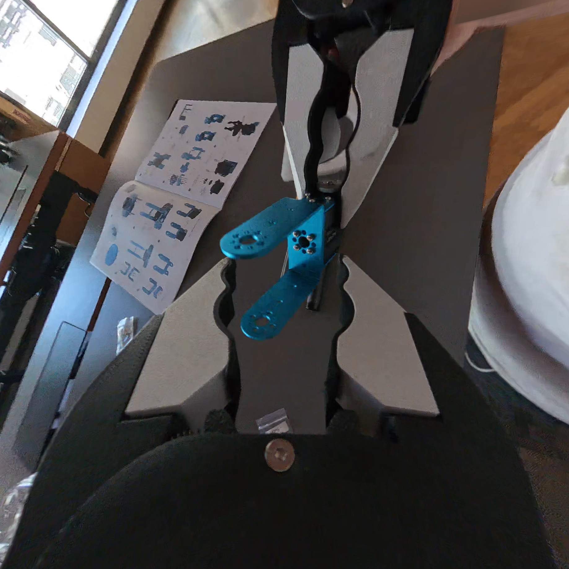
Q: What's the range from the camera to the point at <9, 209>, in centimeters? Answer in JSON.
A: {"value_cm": 104.0}
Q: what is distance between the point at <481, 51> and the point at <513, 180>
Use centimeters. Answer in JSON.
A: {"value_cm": 17.5}
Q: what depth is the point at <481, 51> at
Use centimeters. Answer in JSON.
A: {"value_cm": 30.2}
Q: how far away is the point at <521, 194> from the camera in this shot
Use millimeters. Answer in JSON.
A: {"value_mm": 243}
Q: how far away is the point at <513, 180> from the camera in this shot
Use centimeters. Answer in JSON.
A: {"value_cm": 27.3}
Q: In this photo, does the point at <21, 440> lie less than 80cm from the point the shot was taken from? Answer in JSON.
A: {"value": true}
